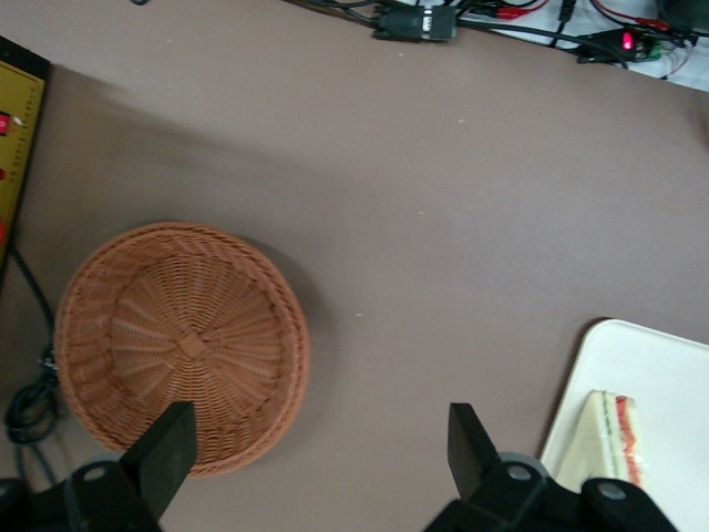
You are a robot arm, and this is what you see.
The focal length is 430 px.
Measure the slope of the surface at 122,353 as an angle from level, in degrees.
2
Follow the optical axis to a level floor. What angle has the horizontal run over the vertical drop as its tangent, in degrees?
6
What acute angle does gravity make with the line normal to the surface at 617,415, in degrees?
46
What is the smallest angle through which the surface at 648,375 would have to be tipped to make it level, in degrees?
1
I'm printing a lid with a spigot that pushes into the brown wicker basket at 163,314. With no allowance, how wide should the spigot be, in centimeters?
27.2
